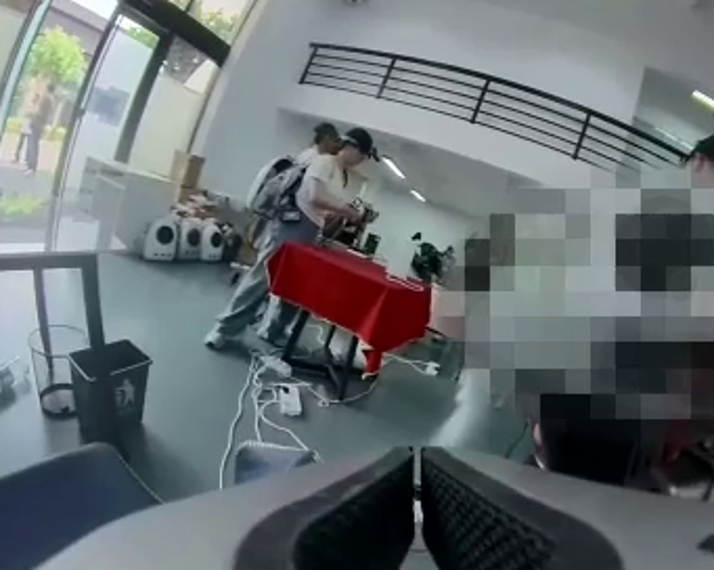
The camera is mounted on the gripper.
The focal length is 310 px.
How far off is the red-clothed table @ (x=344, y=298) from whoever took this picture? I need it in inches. 63.9 in
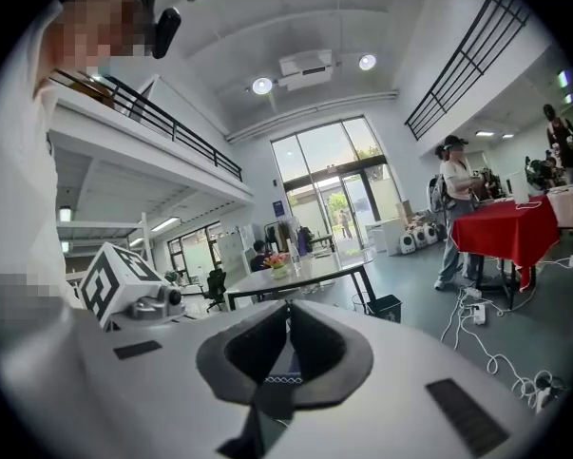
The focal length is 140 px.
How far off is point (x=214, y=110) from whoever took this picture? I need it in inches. 132.0 in
